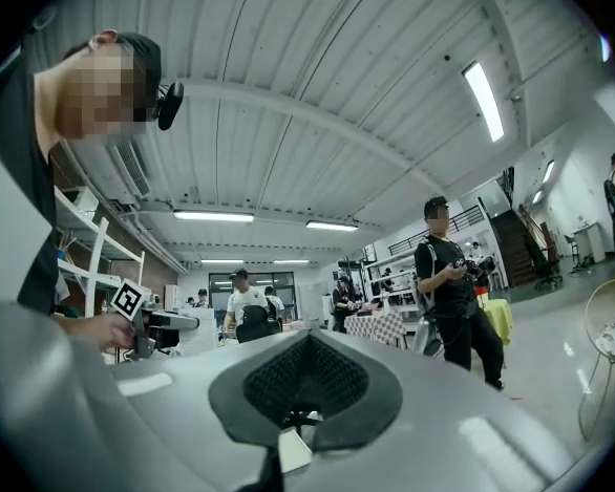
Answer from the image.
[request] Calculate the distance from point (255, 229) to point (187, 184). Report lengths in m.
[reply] around 1.76 m
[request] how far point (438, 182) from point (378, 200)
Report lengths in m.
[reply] around 1.29 m
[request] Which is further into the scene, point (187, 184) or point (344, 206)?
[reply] point (344, 206)
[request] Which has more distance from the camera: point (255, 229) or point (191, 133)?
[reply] point (255, 229)
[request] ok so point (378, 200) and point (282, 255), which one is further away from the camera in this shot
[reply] point (282, 255)
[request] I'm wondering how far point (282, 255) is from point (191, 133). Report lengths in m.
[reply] around 3.76 m
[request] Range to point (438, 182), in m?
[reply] around 2.47 m
